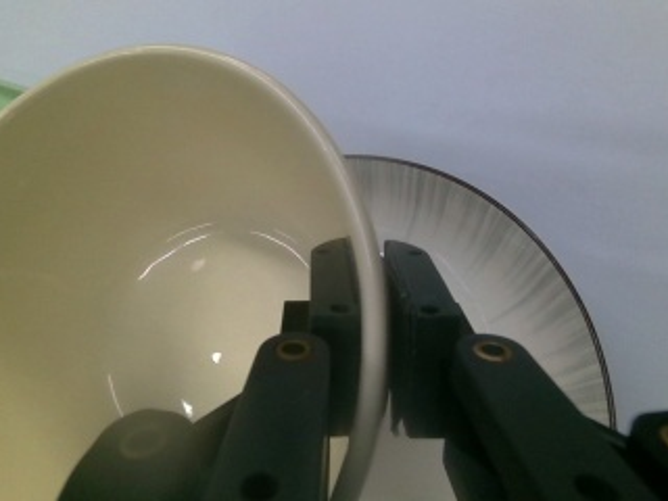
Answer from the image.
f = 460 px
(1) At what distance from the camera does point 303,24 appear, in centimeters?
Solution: 28.9 cm
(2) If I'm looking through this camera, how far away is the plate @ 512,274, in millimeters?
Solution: 162 mm
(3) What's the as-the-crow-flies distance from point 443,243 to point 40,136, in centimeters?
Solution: 14.2 cm
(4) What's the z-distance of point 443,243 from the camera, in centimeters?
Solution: 17.9 cm
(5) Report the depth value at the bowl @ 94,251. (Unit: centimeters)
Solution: 17.0 cm
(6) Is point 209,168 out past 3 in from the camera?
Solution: yes
